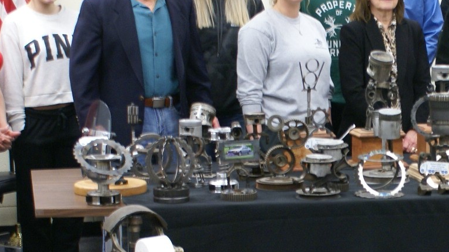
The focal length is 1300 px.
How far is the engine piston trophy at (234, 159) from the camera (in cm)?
484.6
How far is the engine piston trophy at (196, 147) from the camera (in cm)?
523.7
